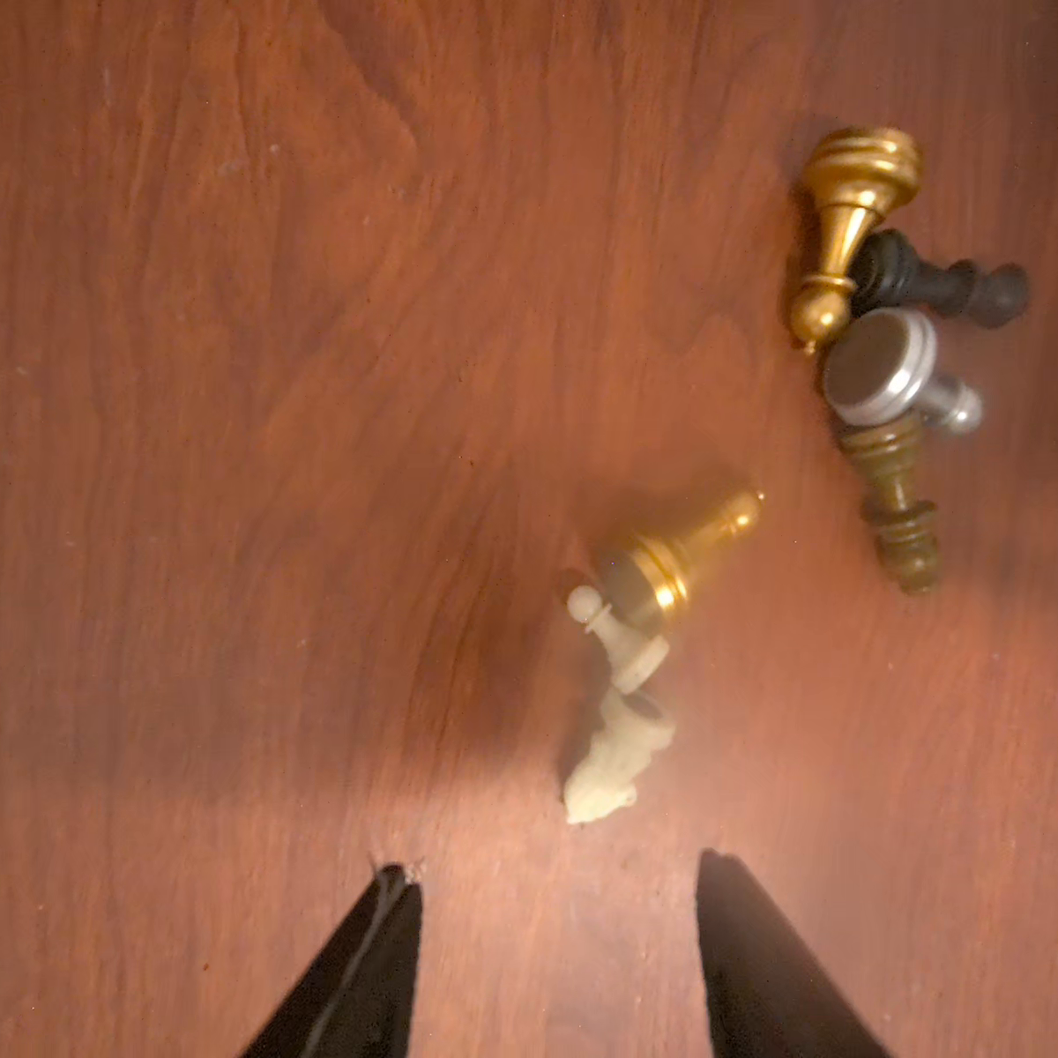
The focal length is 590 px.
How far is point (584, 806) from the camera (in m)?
0.140
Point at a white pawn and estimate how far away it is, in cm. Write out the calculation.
Pixel: (633, 651)
Edge pixels: (569, 597), (651, 674)
Apparent span = sqrt((651 - 569)^2 + (674 - 597)^2) = 112 px
Physical span ≈ 2.5 cm
Distance from the camera = focal length * physical span / apparent span = 590 * 2.5 / 112 = 13.2 cm
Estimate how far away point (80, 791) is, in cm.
12.9
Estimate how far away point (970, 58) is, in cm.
15.7
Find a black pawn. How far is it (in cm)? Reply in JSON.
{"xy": [968, 292], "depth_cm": 14.4}
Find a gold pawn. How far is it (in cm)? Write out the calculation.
Pixel: (880, 450)
Edge pixels: (878, 426), (925, 590)
Apparent span = sqrt((925 - 878)^2 + (590 - 426)^2) = 171 px
Physical span ≈ 4.3 cm
Distance from the camera = focal length * physical span / apparent span = 590 * 4.3 / 171 = 14.8 cm
